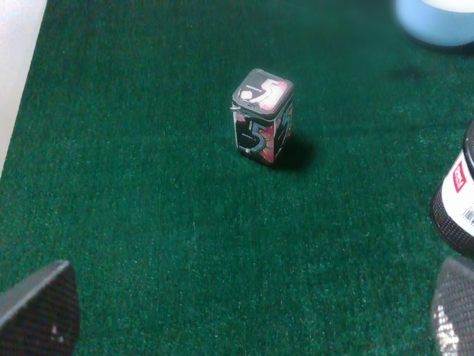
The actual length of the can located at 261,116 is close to 0.089 m.
